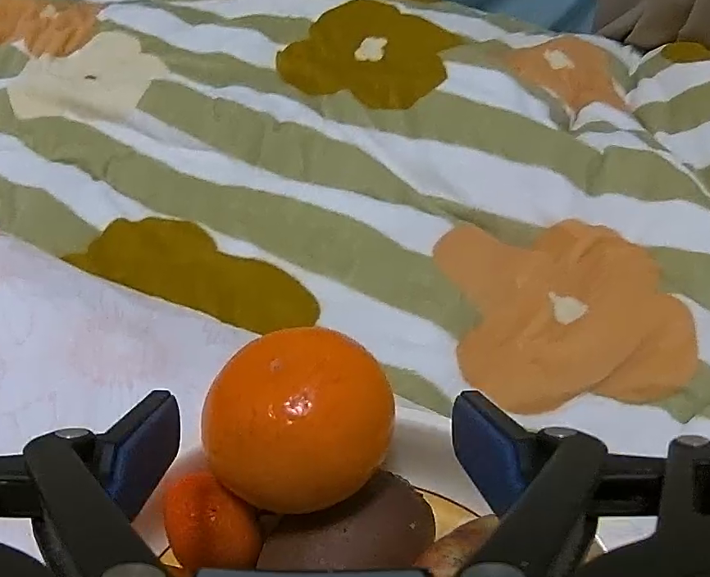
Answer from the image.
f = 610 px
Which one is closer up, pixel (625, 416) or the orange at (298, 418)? The orange at (298, 418).
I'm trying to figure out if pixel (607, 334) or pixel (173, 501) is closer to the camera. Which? Pixel (173, 501).
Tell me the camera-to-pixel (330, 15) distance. Around 89.3 centimeters.
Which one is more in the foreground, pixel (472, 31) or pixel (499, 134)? Pixel (499, 134).
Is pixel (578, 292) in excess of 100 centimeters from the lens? No.
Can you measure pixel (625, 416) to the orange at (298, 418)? Around 42.0 centimeters.
